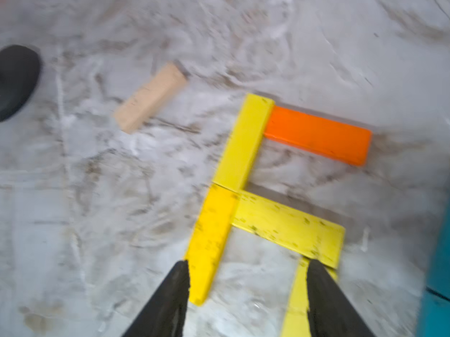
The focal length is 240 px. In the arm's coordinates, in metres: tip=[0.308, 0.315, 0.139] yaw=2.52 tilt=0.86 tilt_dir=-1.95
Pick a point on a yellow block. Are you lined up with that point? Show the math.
Yellow block: at (294, 229)
Where the gripper would land if lowered vertically: (287, 253)
Gap right in the image ≈ 0.009 m
Gap up in the image ≈ 0.017 m
Image right, in the arm's axes = (cos(yaw), sin(yaw)) = (cos(2.52), sin(2.52)) = (-0.813, 0.582)
Image up, in the arm's axes = (-sin(yaw), cos(yaw)) = (-0.582, -0.813)
Move = gap right · image right + gap up · image up = 0.009 · (-0.813, 0.582) + 0.017 · (-0.582, -0.813) = (-0.017, -0.009) m
Target = tip + move = (0.308, 0.315) + (-0.017, -0.009) = (0.291, 0.306) m
Distance to move = √((-0.017)² + (-0.009)²) = 0.019 m
Lined up (within 0.02 m)? 0.019 < 0.02, so yes
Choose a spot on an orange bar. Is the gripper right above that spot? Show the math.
Orange bar: at (340, 141)
Where the gripper would land if lowered vertically: (287, 253)
Gap right in the image ≈ 0.051 m
Gap up in the image ≈ 0.085 m
Image right, in the arm's axes = (cos(yaw), sin(yaw)) = (cos(2.52), sin(2.52)) = (-0.813, 0.582)
Image up, in the arm's axes = (-sin(yaw), cos(yaw)) = (-0.582, -0.813)
Move = gap right · image right + gap up · image up = 0.051 · (-0.813, 0.582) + 0.085 · (-0.582, -0.813) = (-0.091, -0.039) m
Target = tip + move = (0.308, 0.315) + (-0.091, -0.039) = (0.217, 0.276) m
Distance to move = √((-0.091)² + (-0.039)²) = 0.099 m
Lined up (within 0.02 m)? 0.099 ≥ 0.02, so no
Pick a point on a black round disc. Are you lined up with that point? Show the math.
Black round disc: at (0, 96)
Where the gripper would land if lowered vertically: (287, 253)
Gap right in the image ≈ -0.386 m
Gap up in the image ≈ 0.178 m
Image right, in the arm's axes = (cos(yaw), sin(yaw)) = (cos(2.52), sin(2.52)) = (-0.813, 0.582)
Image up, in the arm's axes = (-sin(yaw), cos(yaw)) = (-0.582, -0.813)
Move = gap right · image right + gap up · image up = -0.386 · (-0.813, 0.582) + 0.178 · (-0.582, -0.813) = (0.210, -0.369) m
Target = tip + move = (0.308, 0.315) + (0.210, -0.369) = (0.518, -0.054) m
Distance to move = √(0.210² + (-0.369)²) = 0.425 m
Lined up (within 0.02 m)? 0.425 ≥ 0.02, so no
